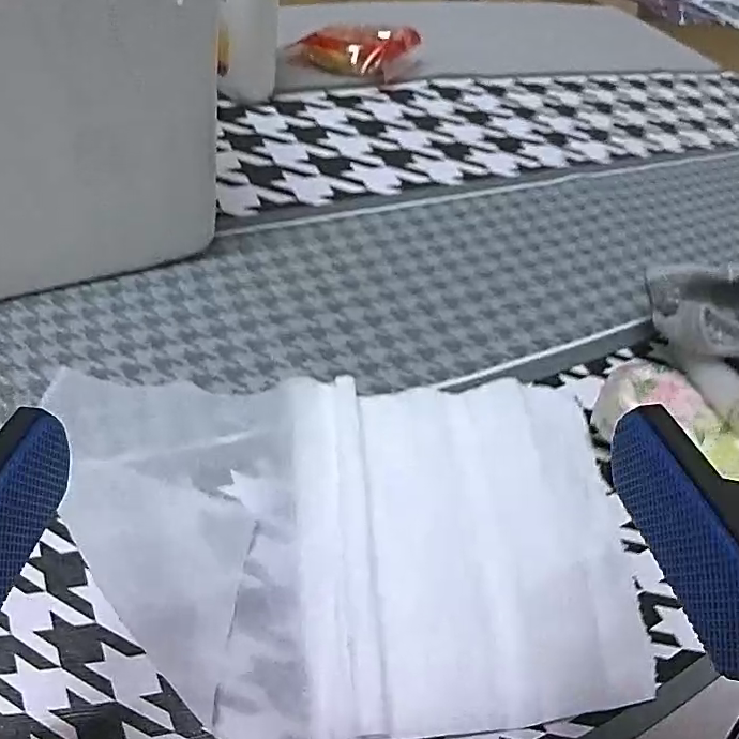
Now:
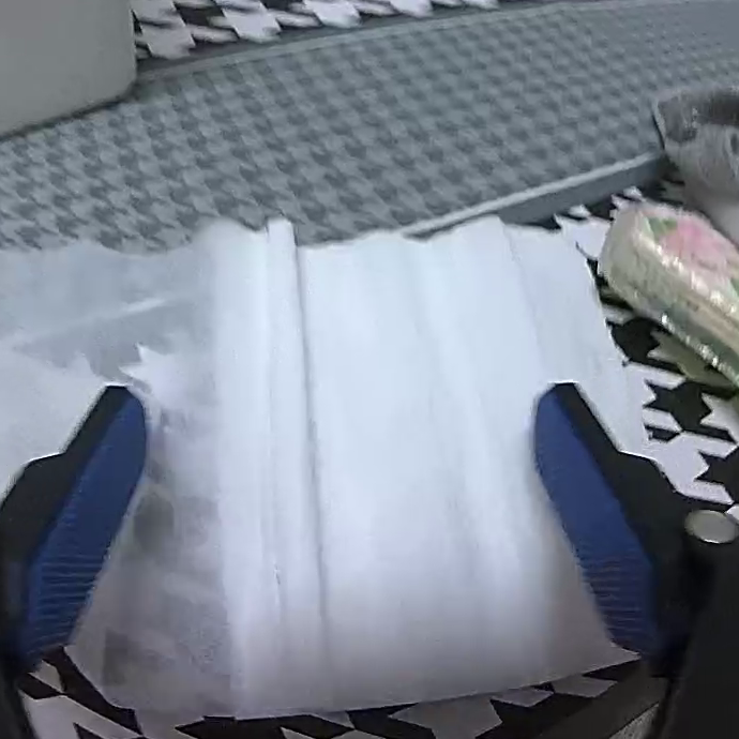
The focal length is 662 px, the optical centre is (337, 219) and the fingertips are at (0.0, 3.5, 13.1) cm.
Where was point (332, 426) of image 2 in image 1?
[385, 538]
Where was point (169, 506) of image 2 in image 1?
[262, 593]
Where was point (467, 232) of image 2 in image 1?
[490, 389]
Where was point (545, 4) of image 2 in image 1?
[560, 174]
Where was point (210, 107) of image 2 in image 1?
[278, 268]
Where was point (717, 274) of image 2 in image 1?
[685, 424]
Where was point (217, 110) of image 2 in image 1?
[284, 271]
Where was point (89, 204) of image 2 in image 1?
[180, 347]
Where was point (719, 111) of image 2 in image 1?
[697, 290]
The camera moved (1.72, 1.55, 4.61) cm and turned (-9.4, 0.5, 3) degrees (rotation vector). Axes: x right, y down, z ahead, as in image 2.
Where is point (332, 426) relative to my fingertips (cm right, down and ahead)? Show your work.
In image 1: (385, 538)
Lens distortion: too large to triangulate
Depth ≈ 13.9 cm
Right of the camera ≈ -0.1 cm
Down from the camera ≈ 4.5 cm
From the fingertips = (right, down, depth) - fingertips = (-0.1, 4.5, 13.9) - (0.0, 3.5, 13.1) = (-0.1, 1.0, 0.8) cm
Between the fingers? maybe
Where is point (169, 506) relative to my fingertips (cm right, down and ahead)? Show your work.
In image 1: (262, 593)
Lens distortion: too large to triangulate
Depth ≈ 12.3 cm
Right of the camera ≈ -3.4 cm
Down from the camera ≈ 5.9 cm
From the fingertips = (right, down, depth) - fingertips = (-3.4, 5.9, 12.3) - (0.0, 3.5, 13.1) = (-3.4, 2.4, -0.8) cm
Between the fingers? no
